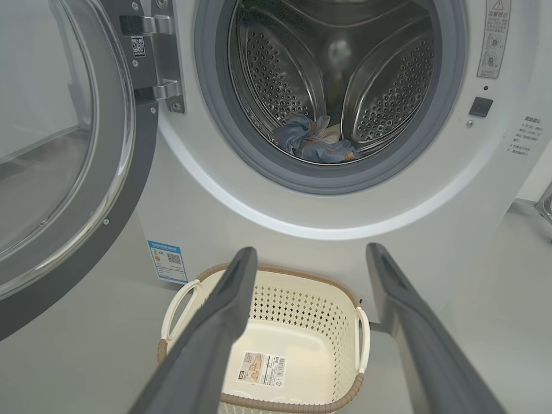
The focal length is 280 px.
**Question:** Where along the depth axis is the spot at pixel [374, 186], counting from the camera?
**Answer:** 0.416 m

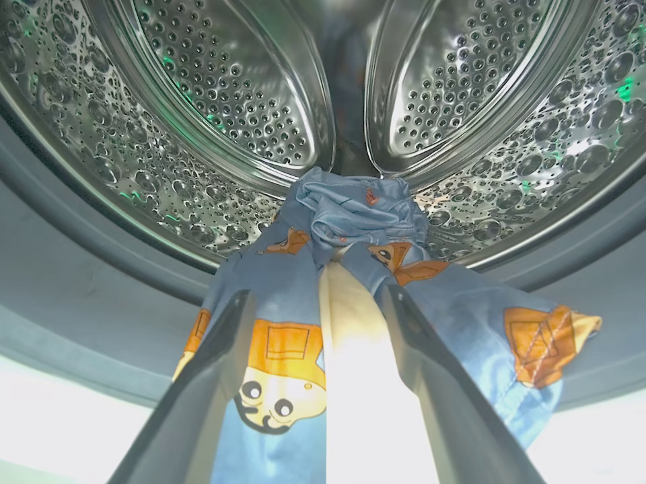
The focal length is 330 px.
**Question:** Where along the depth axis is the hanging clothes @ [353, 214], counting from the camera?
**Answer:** 0.232 m

